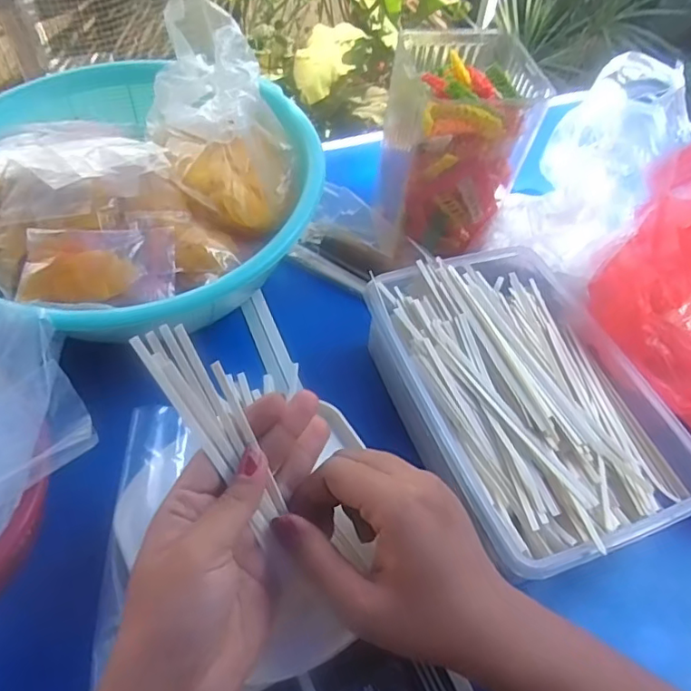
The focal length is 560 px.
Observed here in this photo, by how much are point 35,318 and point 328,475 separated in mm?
203

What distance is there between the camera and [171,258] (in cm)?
39.3

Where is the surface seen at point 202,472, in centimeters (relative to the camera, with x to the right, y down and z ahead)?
(-7.3, 6.5, 28.7)

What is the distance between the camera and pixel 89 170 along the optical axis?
385mm

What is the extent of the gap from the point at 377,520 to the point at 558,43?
1378mm

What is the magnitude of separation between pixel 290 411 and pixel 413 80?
0.27m

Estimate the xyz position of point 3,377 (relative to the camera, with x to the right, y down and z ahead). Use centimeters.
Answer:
(-20.2, 1.9, 33.1)

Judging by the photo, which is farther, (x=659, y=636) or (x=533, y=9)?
(x=533, y=9)

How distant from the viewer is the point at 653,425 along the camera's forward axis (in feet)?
1.25

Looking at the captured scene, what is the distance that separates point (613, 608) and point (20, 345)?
403 mm

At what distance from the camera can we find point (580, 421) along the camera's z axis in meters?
0.37

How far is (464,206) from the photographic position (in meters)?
0.48

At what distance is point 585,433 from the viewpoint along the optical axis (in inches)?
14.24

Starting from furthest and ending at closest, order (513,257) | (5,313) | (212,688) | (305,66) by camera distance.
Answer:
(305,66)
(513,257)
(5,313)
(212,688)

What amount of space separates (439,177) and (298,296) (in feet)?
0.51

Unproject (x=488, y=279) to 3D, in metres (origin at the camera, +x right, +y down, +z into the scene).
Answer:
(0.113, -0.052, 0.443)

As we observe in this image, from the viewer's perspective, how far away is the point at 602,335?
41.6cm

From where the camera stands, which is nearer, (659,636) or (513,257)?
(659,636)

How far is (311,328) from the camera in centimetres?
48.1

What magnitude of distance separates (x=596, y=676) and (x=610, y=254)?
0.980 feet

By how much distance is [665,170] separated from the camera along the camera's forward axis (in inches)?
17.56

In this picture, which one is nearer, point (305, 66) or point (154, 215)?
point (154, 215)

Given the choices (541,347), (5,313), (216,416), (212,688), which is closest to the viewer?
(212,688)
